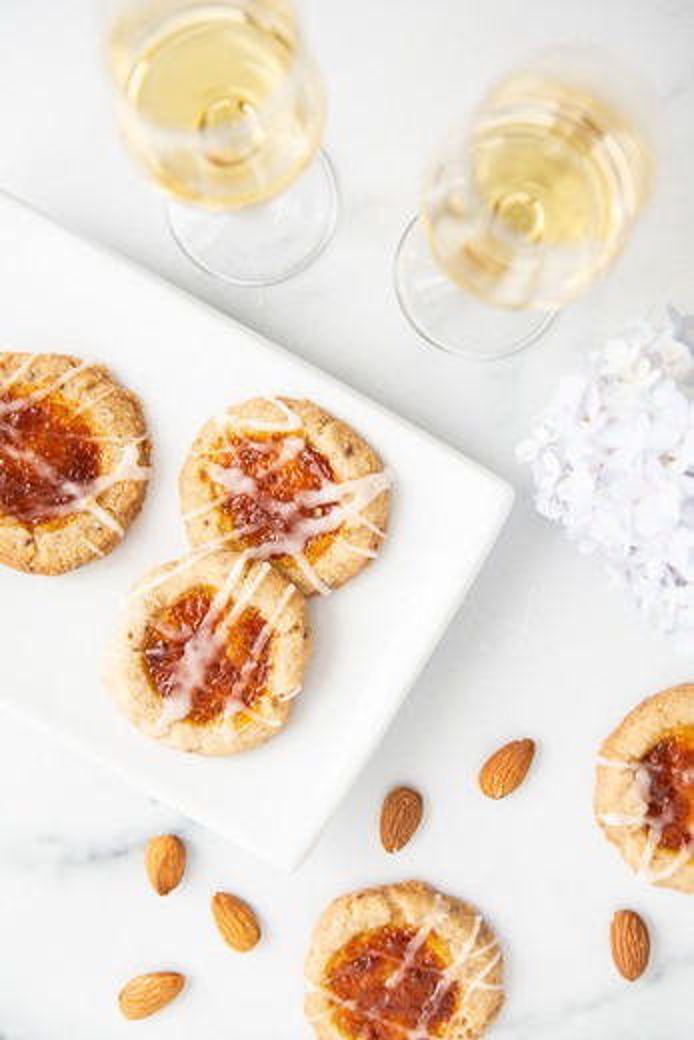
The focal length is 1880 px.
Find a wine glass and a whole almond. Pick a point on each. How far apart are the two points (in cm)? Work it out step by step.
Wine glass: pixel (527, 205), depth ≈ 51.7 cm
Whole almond: pixel (629, 945), depth ≈ 59.4 cm
Gap across the image ≈ 22.5 cm
Depth gap = 59.4 - 51.7 = 7.7 cm
Straight-line distance = √(gap across the image² + depth gap²) = √(22.5² + 7.7²) = 23.8 cm
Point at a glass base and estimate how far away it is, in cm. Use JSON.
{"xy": [261, 231], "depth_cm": 58.6}
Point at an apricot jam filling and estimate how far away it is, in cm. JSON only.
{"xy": [207, 657], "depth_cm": 56.8}
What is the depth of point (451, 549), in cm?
57.2
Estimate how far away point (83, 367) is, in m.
0.574
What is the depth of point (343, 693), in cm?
57.8
